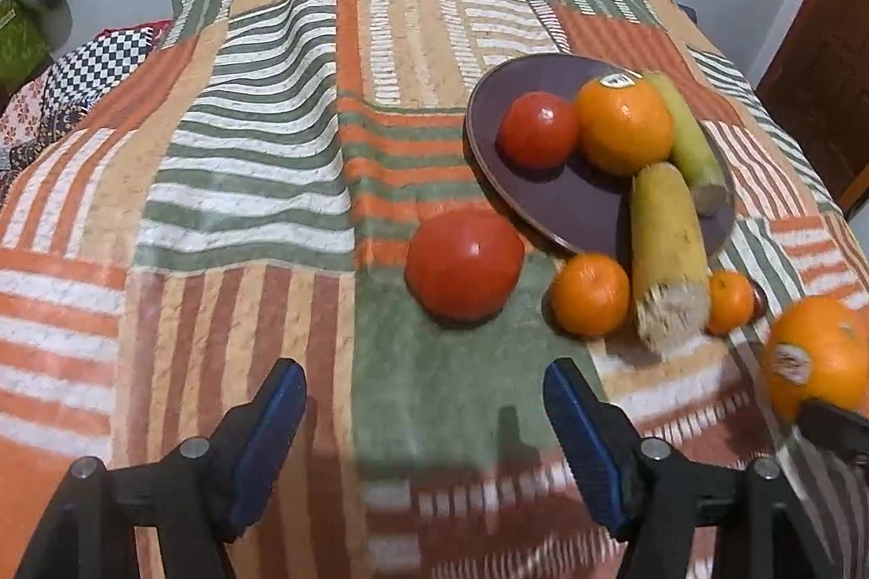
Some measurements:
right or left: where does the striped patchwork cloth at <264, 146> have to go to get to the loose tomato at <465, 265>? right
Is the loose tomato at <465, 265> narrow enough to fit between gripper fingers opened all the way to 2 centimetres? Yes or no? No
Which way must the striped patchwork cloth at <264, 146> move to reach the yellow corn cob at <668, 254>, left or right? right
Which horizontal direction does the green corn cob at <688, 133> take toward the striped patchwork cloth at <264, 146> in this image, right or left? left
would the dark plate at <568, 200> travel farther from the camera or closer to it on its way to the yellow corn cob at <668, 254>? closer
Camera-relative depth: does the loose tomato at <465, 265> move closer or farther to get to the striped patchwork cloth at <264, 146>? farther
